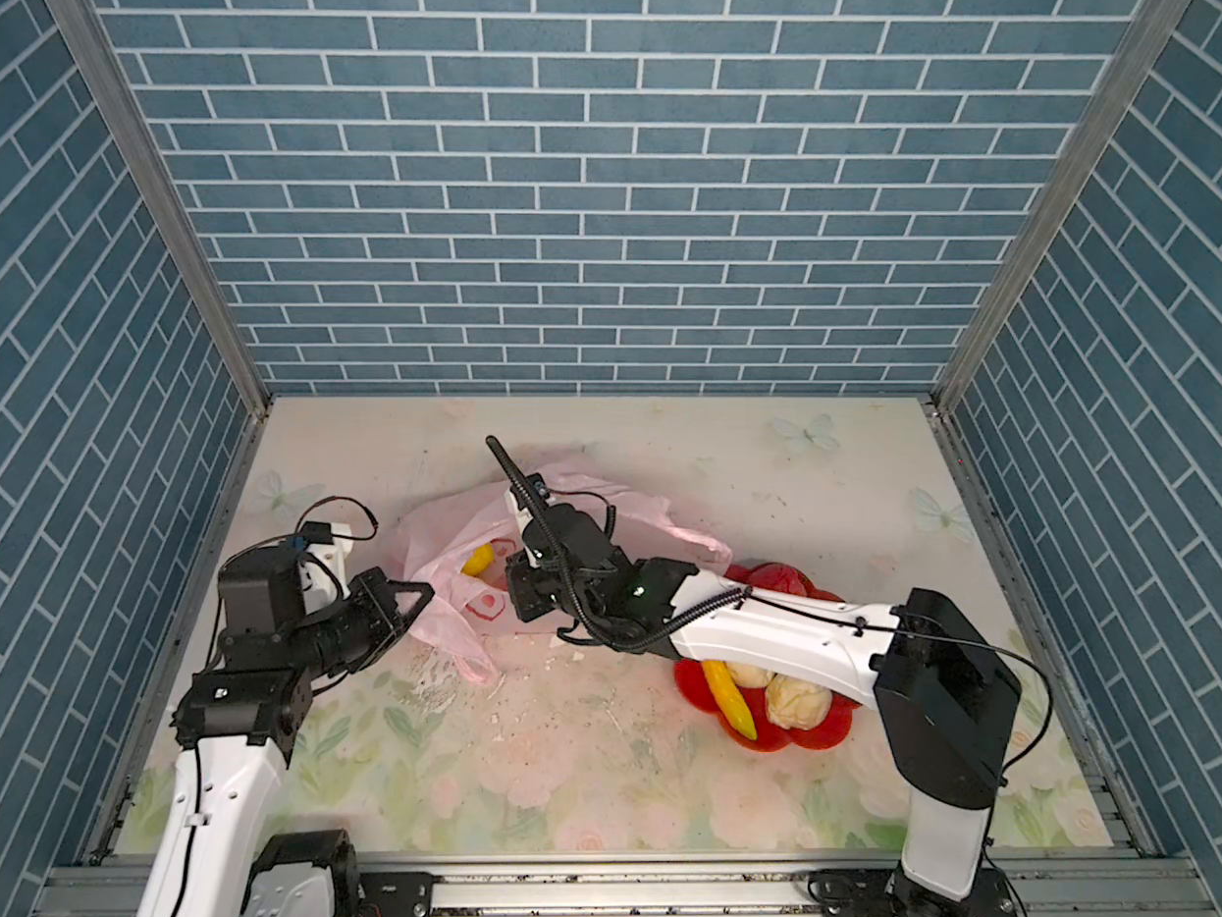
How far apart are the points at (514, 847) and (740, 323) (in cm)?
80.9
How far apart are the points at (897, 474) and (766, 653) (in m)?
0.73
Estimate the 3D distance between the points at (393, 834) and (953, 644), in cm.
62.7
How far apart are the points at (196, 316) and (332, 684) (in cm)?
70.3
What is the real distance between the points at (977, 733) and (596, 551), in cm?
31.9
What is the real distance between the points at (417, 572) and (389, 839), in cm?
30.6
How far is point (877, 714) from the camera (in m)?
0.48
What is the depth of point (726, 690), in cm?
86.1
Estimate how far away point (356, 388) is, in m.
1.26
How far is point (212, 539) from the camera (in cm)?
111.0
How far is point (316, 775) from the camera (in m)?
0.84
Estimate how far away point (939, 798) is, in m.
0.52
